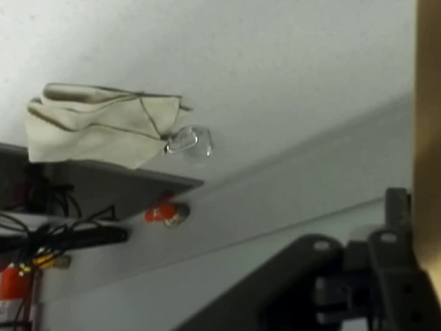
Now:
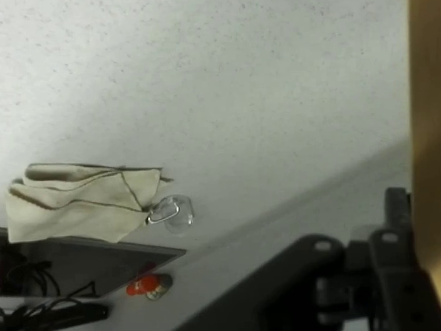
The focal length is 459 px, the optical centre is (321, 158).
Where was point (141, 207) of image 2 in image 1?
[160, 135]
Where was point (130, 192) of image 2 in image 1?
[149, 119]
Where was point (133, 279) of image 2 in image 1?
[151, 206]
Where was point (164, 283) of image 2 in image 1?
[181, 211]
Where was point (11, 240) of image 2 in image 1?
[31, 159]
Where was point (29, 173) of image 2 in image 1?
[47, 93]
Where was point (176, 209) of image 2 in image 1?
[195, 139]
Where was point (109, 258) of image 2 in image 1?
[128, 184]
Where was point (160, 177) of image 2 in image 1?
[179, 106]
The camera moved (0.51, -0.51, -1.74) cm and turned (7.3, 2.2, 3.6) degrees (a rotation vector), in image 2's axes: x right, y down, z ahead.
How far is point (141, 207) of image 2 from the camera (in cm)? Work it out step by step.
In image 1: (160, 135)
Lens distortion: small
With the camera's turn undone = (160, 135) rotated by (-7.3, -2.2, -3.6) degrees = (140, 205)
Shift in y = 205 - 207 = -2 px, too small to triangulate
Estimated depth ≈ 55.9 cm
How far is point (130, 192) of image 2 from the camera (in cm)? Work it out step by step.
In image 1: (149, 119)
Lens distortion: small
With the camera's turn undone = (149, 119) rotated by (-7.3, -2.2, -3.6) degrees = (129, 189)
Shift in y = 189 - 192 = -3 px, too small to triangulate
Estimated depth ≈ 52.5 cm
